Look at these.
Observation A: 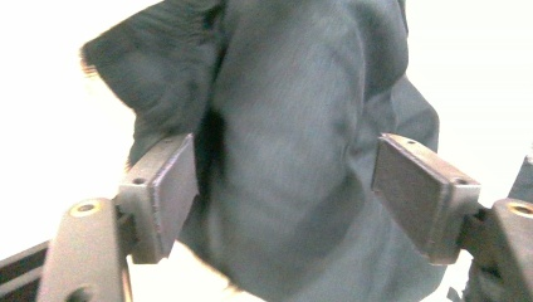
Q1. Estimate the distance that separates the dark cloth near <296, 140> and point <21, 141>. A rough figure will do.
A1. Around 0.16 meters.

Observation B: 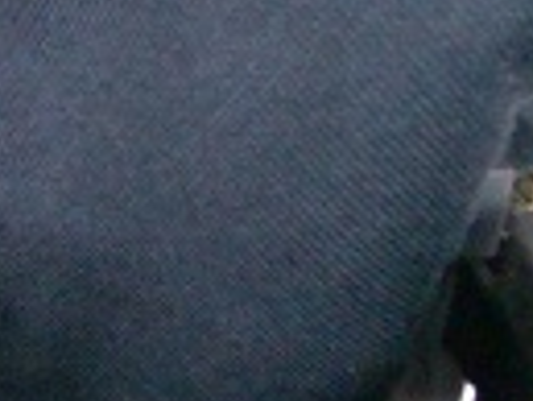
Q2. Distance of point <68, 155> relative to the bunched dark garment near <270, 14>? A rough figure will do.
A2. Around 0.02 meters.

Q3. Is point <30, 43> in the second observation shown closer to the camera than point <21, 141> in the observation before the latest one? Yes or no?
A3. Yes.

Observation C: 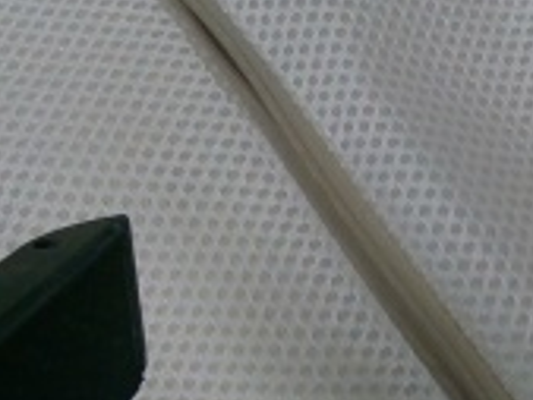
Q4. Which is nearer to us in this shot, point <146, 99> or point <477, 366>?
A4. Point <477, 366>.

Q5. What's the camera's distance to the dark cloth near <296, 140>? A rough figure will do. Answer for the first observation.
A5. Around 0.12 meters.

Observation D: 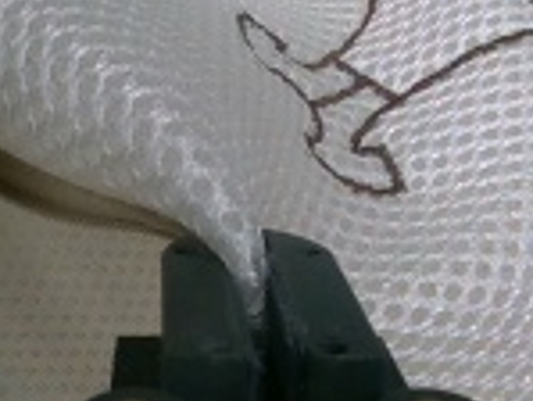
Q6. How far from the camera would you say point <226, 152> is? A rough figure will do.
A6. Around 0.13 meters.

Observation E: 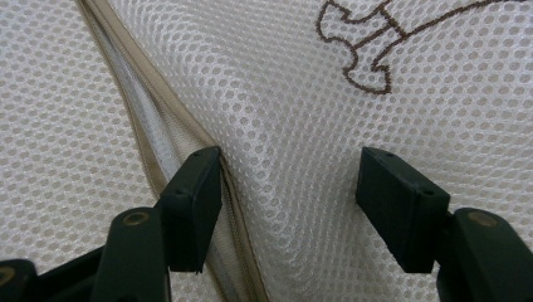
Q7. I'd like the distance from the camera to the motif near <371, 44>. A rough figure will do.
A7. Around 0.11 meters.

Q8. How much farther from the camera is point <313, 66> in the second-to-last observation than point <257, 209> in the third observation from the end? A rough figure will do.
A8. 0.03 meters.

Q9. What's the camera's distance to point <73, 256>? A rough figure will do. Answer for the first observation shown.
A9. Around 0.05 meters.

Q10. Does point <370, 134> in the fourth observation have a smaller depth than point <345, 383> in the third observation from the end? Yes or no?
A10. No.

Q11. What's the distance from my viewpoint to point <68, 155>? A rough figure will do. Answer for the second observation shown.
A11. Around 0.08 meters.

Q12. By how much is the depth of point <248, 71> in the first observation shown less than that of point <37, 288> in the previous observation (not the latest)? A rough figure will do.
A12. 0.05 meters.

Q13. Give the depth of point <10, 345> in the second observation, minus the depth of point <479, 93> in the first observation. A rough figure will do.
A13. -0.14 meters.

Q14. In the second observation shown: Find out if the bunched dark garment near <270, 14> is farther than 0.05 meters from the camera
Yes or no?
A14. Yes.

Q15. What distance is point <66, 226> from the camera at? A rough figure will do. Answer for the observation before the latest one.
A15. Around 0.17 meters.

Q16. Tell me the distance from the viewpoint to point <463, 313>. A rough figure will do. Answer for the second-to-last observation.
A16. Around 0.17 meters.

